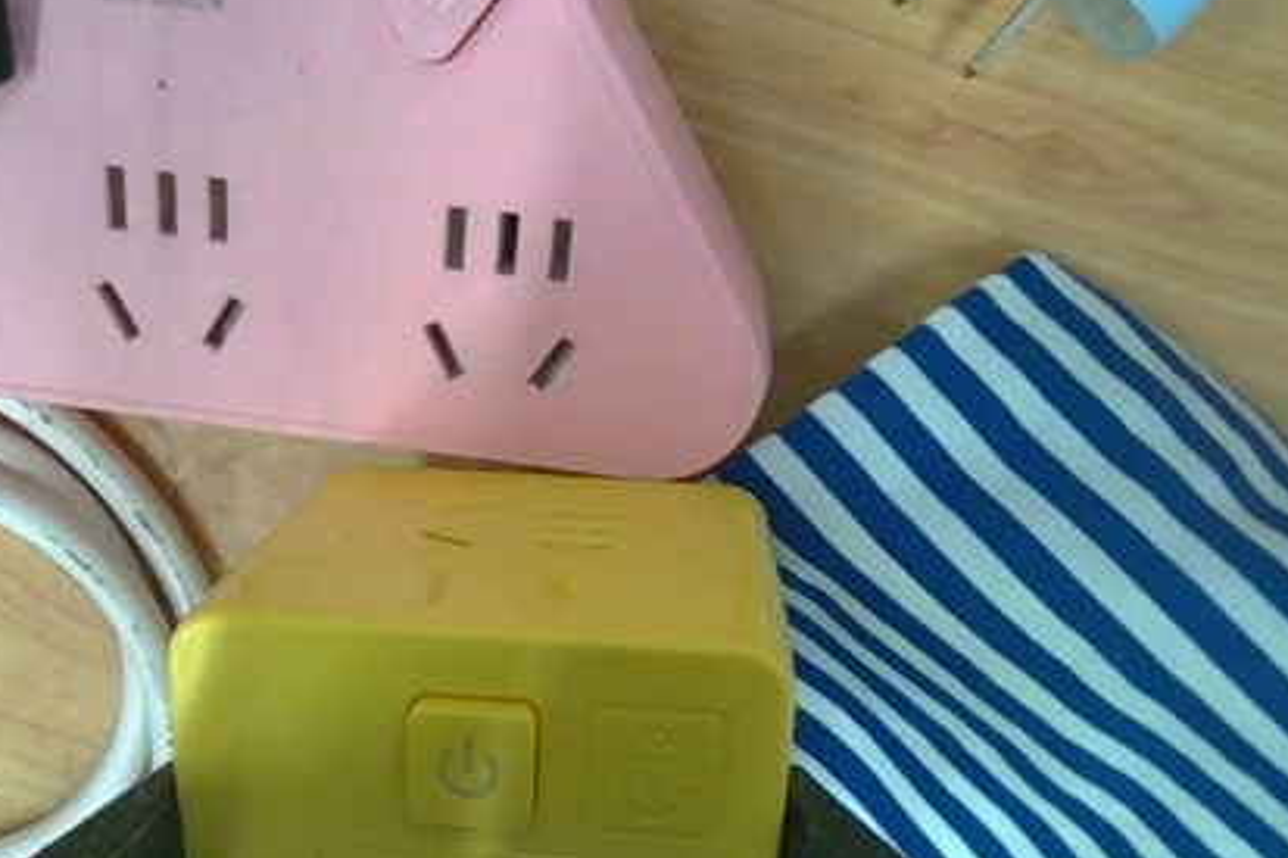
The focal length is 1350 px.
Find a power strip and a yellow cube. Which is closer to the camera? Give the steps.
Power strip: pixel (325, 210), depth ≈ 16.0 cm
Yellow cube: pixel (481, 669), depth ≈ 11.8 cm
Comparison: 11.8 < 16.0
Closer to the camera: yellow cube
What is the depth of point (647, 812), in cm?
12.1
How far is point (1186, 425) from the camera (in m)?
0.175
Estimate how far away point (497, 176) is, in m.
0.156
